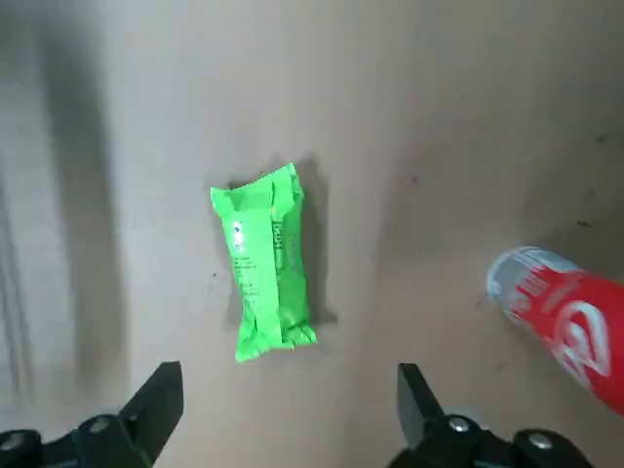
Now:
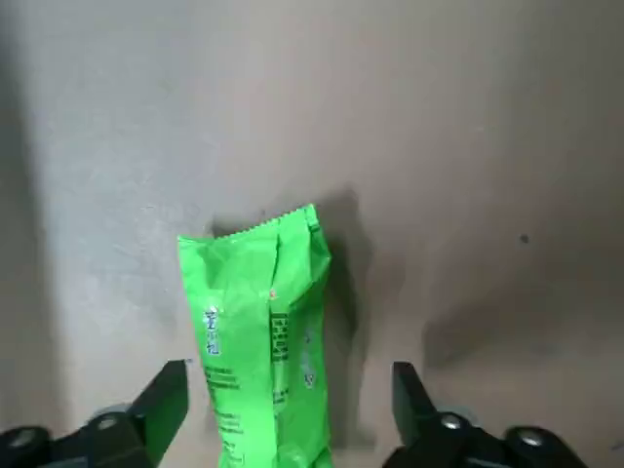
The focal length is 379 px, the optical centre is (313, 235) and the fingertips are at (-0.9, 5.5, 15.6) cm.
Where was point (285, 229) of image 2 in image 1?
[276, 178]
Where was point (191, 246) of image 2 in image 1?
[220, 192]
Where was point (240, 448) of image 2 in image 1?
[257, 303]
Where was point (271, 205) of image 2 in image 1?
[265, 167]
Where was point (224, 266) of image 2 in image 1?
[242, 202]
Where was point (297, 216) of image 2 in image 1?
[283, 170]
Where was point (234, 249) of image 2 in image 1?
[246, 193]
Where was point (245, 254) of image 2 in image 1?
[253, 195]
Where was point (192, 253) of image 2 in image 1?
[222, 195]
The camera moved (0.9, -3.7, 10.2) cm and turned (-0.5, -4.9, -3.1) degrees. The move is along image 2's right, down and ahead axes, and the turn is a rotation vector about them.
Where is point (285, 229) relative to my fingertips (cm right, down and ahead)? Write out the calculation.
Match in image 1: (276, 178)
Lens distortion: small
Without the rotation = (276, 178) rotated by (0.5, 4.9, 3.1) degrees = (312, 174)
Disparity in y = 174 - 229 = -55 px
Pixels from centre = 174 - 235 = -61 px
Depth = (focal length * move down - pixels from centre * move ahead) / disparity = (379 * (-3.7) - (-61) * 10.2) / (-55) = (-1402.3 - (-622.2)) / (-55) = -780.1 / (-55) = 14.2 cm
Right of the camera = (x - centre x) * depth / focal length = (285 - 313) * 14.2 / 379 = -1.0 cm
Down from the camera = (y - centre y) * depth / focal length = (229 - 235) * 14.2 / 379 = -0.2 cm
Offset = (right, down, depth) - fingertips = (-1.0, -0.2, 14.2) - (-0.9, 5.5, 15.6) = (-0.1, -5.7, -1.4) cm
Between the fingers? no
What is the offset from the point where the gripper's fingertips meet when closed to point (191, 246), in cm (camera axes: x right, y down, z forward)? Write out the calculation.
Match in image 1: (220, 192)
Lens distortion: small
Without the rotation = (220, 192) rotated by (0.5, 4.9, 3.1) degrees = (256, 185)
Disparity in x = 256 - 191 = 65 px
Pixels from centre = 256 - 313 = -57 px
Depth = (focal length * move right - pixels from centre * move ahead) / disparity = (379 * 0.9 - (-57) * 10.2) / 65 = (341.1 - (-581.4)) / 65 = 922.5 / 65 = 14.2 cm
Right of the camera = (x - centre x) * depth / focal length = (191 - 313) * 14.2 / 379 = -4.6 cm
Down from the camera = (y - centre y) * depth / focal length = (246 - 235) * 14.2 / 379 = 0.4 cm
Offset = (right, down, depth) - fingertips = (-4.6, 0.4, 14.2) - (-0.9, 5.5, 15.6) = (-3.7, -5.1, -1.4) cm
Between the fingers? no
